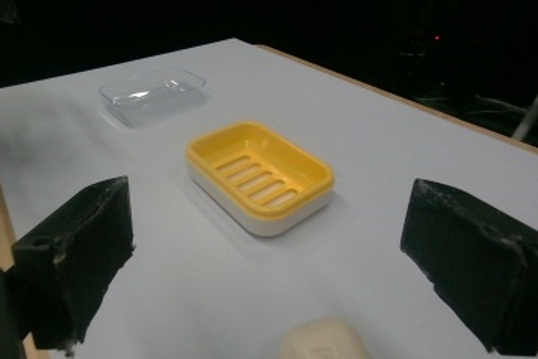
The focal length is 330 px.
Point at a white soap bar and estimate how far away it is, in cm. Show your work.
Position in the image: (323, 340)
Edge pixels: (283, 338), (360, 338)
Apparent size = 360 − 283 = 77 px
Real size ≈ 4.4 cm
Distance = focal length × real size ÷ apparent size = 330 × 4.4 ÷ 77 = 18.9 cm
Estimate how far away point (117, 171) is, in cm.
34.7
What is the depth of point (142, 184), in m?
0.330
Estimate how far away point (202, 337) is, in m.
0.210
